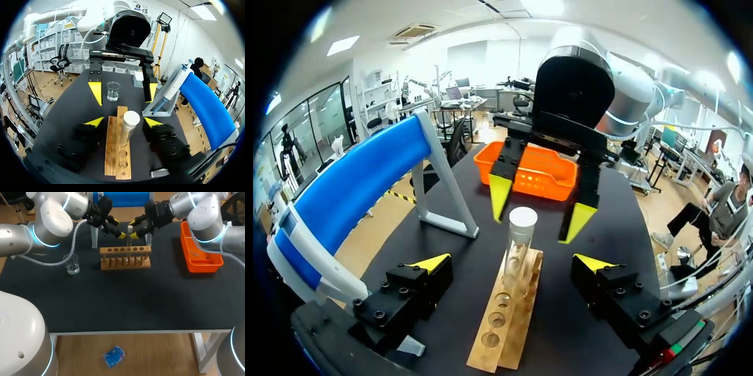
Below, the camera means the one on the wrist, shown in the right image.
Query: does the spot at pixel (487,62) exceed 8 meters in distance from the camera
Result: no
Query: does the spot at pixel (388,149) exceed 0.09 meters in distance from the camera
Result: yes
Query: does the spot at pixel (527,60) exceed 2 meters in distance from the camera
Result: yes
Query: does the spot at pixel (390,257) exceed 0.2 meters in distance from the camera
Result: yes
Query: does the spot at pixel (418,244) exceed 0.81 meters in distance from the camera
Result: no
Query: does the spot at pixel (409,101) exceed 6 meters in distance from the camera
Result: no
